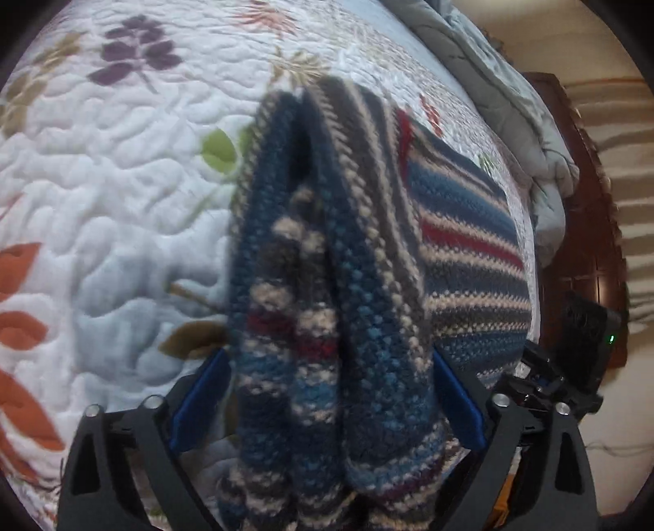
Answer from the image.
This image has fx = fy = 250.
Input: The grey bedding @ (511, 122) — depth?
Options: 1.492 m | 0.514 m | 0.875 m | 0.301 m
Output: 0.514 m
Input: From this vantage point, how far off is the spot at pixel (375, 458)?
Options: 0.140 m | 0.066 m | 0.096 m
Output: 0.066 m
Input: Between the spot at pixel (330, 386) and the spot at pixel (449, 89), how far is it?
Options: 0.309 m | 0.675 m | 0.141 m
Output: 0.675 m
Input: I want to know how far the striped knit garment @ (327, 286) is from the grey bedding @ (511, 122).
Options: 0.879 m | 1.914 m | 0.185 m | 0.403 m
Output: 0.879 m
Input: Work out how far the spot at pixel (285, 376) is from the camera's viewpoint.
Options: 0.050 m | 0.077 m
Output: 0.077 m
